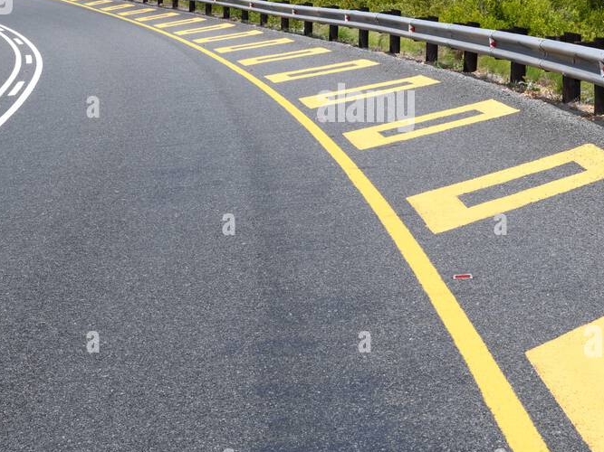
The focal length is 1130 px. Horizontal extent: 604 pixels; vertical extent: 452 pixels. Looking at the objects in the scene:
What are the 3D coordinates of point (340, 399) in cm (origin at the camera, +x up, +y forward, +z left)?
(-75, 497, -17)

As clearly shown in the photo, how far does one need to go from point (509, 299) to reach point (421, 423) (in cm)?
176

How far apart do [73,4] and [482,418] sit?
4065cm

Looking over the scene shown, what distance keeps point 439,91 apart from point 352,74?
287 cm

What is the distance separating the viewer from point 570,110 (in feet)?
41.9

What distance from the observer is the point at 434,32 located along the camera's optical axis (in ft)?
58.1

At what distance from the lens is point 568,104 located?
1314 centimetres

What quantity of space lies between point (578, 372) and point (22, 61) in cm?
1959

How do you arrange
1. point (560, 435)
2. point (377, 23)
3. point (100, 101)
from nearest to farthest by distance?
point (560, 435), point (100, 101), point (377, 23)

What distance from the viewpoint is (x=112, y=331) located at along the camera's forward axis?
19.8ft

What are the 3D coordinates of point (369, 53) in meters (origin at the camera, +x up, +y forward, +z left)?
(3.17, 20.56, -1.23)

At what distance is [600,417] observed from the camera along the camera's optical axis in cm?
471

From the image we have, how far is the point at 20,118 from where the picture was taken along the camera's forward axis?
47.7 ft

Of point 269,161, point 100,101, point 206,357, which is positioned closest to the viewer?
point 206,357

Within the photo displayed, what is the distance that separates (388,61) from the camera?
19.0 metres

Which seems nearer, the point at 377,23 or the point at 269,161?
the point at 269,161

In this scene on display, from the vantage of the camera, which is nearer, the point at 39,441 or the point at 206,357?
the point at 39,441

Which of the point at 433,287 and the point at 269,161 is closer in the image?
the point at 433,287

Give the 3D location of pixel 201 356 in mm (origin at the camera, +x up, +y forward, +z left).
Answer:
(-633, 5572, 486)

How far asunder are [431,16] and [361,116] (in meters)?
7.56

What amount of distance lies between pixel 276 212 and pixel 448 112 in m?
5.17

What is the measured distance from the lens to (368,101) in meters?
14.5

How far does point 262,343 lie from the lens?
5.73 meters
